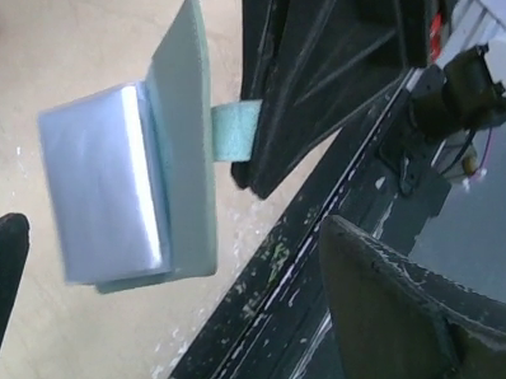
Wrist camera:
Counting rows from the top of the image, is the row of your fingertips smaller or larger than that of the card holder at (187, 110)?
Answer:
Larger
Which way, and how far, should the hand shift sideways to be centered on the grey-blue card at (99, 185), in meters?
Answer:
Left: 0.038 m
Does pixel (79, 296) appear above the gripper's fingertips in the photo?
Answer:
No
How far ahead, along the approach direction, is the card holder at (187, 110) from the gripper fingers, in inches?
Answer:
2.3 in
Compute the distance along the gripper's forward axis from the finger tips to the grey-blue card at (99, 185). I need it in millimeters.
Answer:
58 mm
